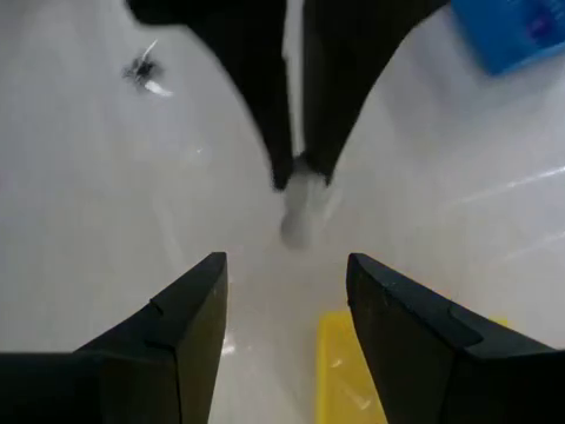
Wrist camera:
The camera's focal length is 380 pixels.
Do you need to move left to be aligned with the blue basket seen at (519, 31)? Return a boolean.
False
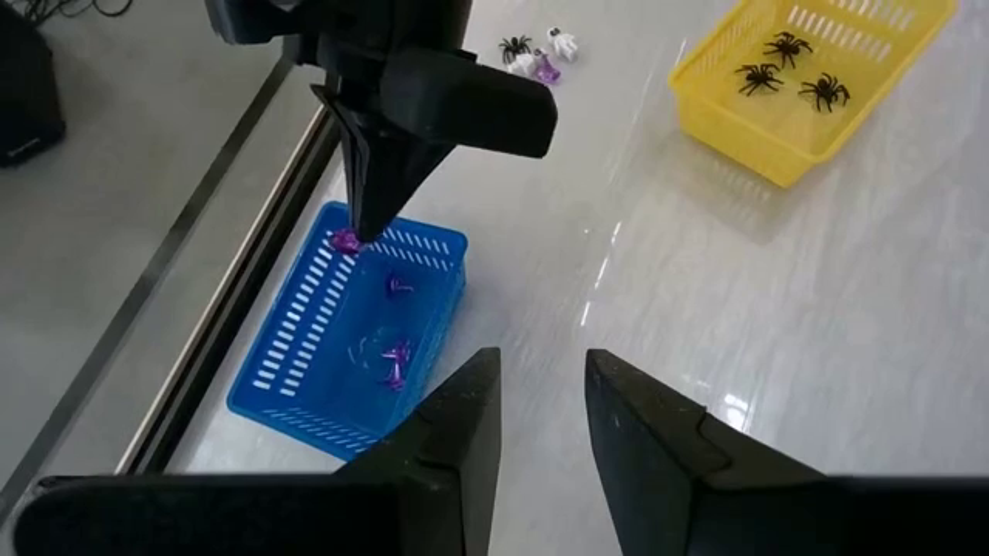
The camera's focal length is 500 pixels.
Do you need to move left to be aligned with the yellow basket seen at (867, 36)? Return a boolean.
False
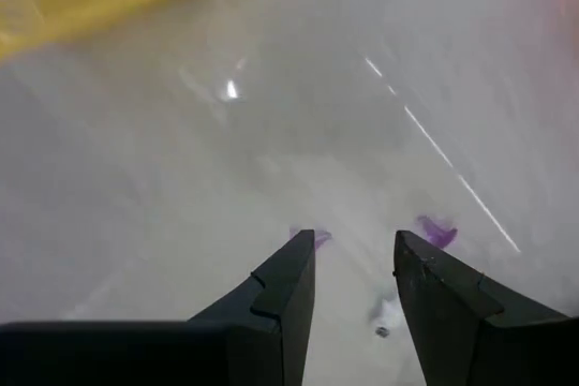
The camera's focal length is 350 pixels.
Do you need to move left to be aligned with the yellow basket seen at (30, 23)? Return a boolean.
True
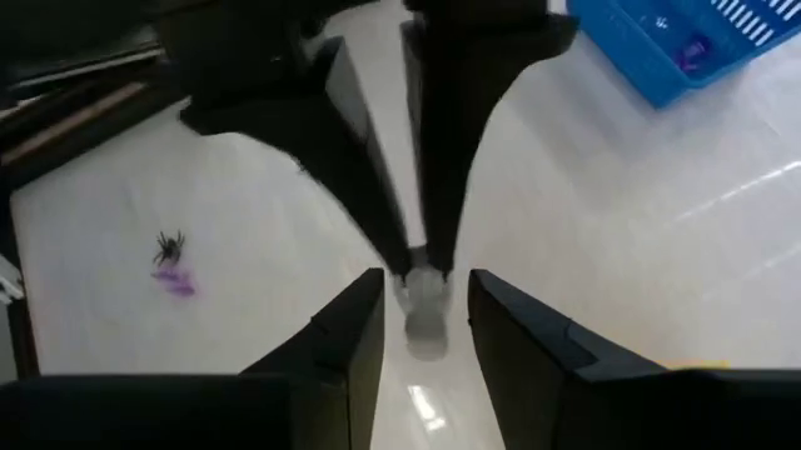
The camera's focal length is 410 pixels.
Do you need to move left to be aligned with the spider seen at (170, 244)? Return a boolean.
True
